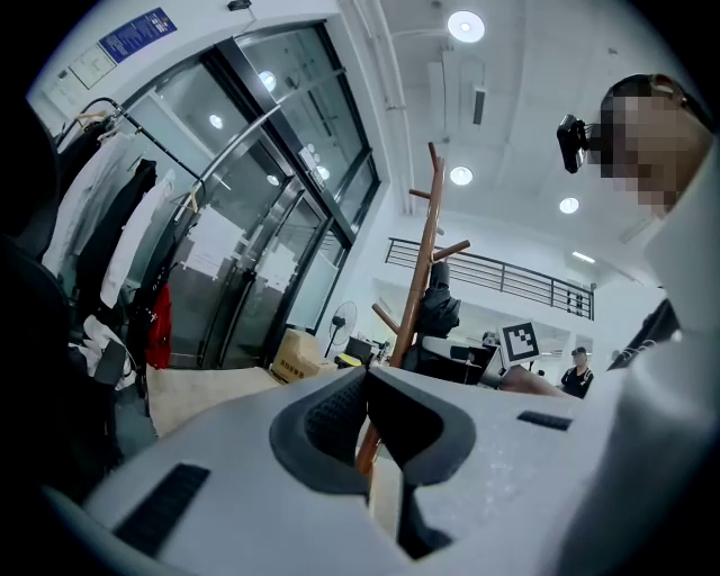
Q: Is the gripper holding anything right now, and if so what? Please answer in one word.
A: Nothing
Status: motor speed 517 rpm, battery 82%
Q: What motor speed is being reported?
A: The reported motor speed is 517 rpm.
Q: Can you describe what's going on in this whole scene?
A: This is a wide, fisheye view of a bright indoor space with white walls, round ceiling lights and large dark-framed glass doors. Clothes hang on a rack at the left, a wooden stand with pegs rises in the middle, and a railing runs along an upper level. A person with a blurred face and a device on their head is close by on the right, and another person is in the background.
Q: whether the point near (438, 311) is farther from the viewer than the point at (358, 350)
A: No
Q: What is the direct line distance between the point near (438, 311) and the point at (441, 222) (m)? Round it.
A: 4.7
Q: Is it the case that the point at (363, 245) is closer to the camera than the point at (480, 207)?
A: Yes
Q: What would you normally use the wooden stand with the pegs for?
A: Hanging coats, hats and bags
